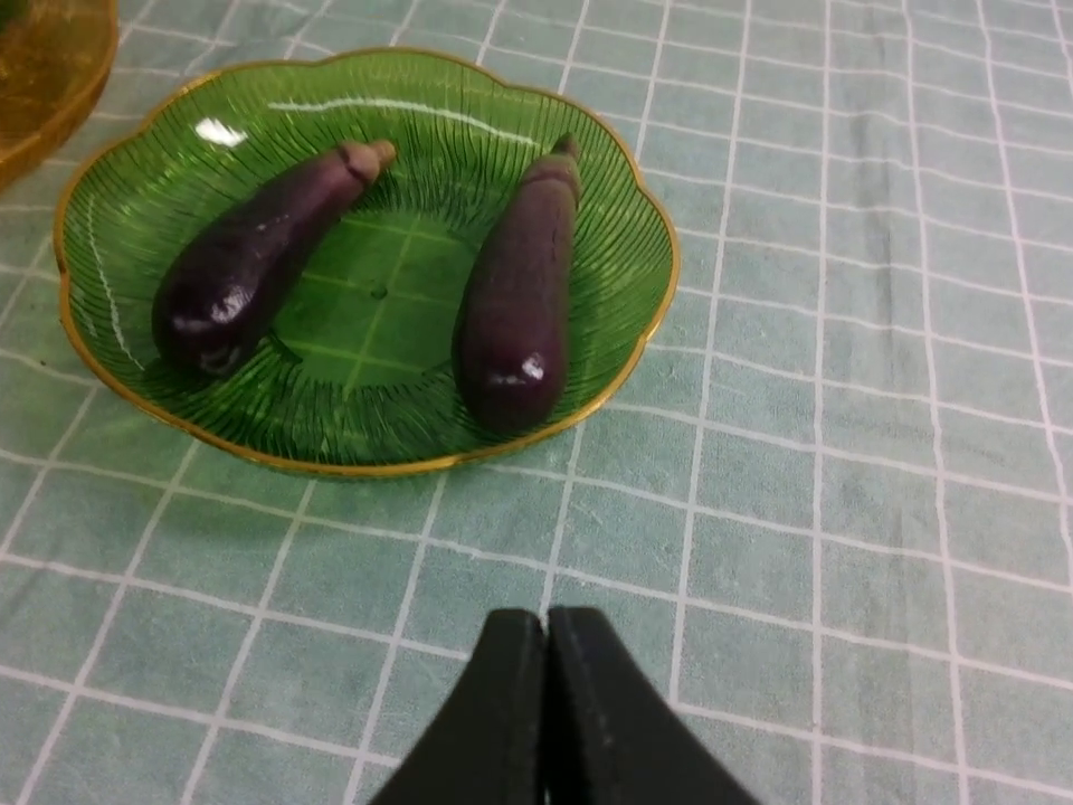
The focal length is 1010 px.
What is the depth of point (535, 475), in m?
0.390
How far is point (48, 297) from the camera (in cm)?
42.1
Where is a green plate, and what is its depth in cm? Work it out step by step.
Position in the image: (339, 406)
Edge pixels: (62, 299), (672, 228)
Apparent size = √((672 − 62)² + (299 − 228)²) = 614 px
Real size ≈ 24.6 cm
Distance from the camera = focal length × real size ÷ apparent size = 1010 × 24.6 ÷ 614 = 40.5 cm
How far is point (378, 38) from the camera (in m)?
0.569
